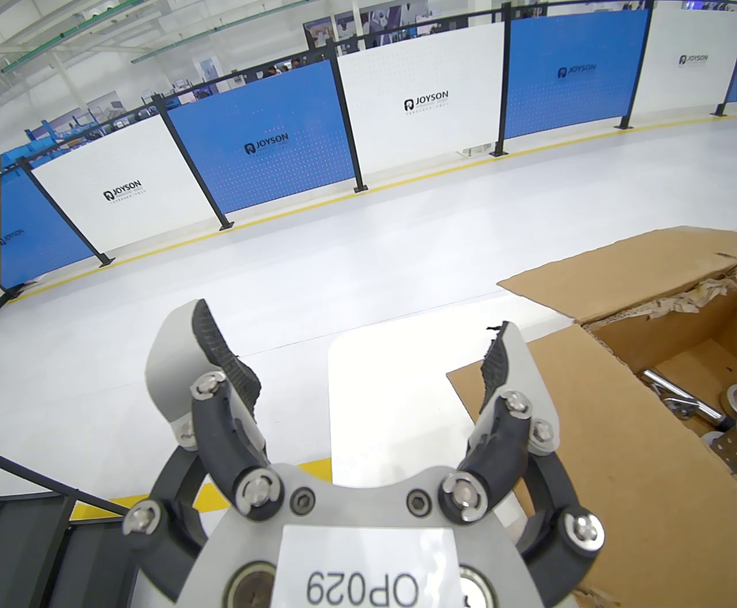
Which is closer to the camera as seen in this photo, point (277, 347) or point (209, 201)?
point (277, 347)

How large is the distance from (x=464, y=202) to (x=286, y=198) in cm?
168.7

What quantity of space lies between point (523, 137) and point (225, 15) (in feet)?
16.303

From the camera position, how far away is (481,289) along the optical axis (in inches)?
55.60

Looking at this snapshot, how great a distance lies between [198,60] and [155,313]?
4976 millimetres

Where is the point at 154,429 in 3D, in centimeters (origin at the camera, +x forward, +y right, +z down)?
(117.6, -89.4, 52.8)

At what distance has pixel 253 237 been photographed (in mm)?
2418

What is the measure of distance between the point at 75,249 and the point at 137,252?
1.917 feet

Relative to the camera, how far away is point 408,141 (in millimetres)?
2498

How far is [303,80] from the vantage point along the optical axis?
2.116m

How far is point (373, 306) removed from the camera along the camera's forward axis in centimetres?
148.5

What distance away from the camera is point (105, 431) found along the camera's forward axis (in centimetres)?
120.1

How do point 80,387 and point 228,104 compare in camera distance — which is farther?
point 228,104

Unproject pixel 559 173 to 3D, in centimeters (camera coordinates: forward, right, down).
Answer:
(220.6, 169.4, -113.9)

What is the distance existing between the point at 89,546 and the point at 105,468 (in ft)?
1.086

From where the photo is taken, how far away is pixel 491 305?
47.2 cm

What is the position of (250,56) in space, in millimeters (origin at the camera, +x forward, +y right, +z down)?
(4370, -1777, -4243)

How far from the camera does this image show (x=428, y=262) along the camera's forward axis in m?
1.666

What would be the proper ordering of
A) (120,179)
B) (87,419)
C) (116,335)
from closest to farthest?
(87,419)
(116,335)
(120,179)

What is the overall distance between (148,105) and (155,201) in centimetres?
78.2

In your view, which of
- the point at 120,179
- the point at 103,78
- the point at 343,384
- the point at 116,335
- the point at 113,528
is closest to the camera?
the point at 343,384

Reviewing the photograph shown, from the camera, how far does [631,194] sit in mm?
1794

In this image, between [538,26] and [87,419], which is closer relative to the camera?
[87,419]
